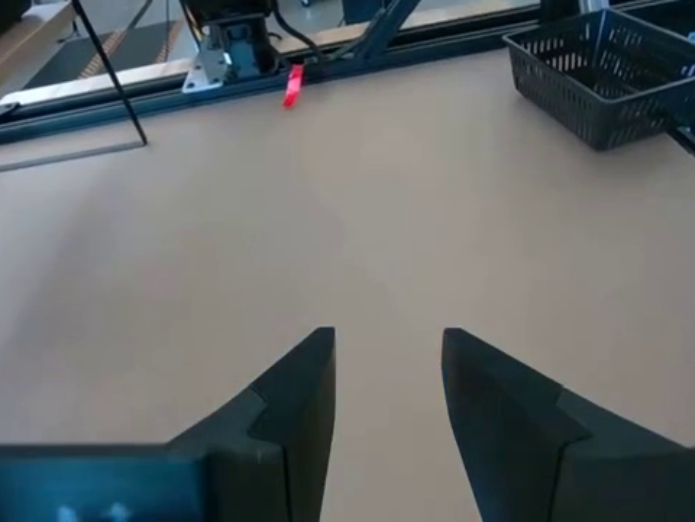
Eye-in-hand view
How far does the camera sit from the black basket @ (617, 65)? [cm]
Roughly 45.3 centimeters.
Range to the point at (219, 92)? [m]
Looks like 0.550 meters.
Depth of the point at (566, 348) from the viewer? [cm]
Estimated at 26.3 centimeters.
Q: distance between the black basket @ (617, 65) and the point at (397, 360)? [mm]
It's about 384 millimeters.
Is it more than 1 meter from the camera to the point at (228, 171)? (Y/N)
N
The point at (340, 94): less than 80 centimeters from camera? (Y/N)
Y
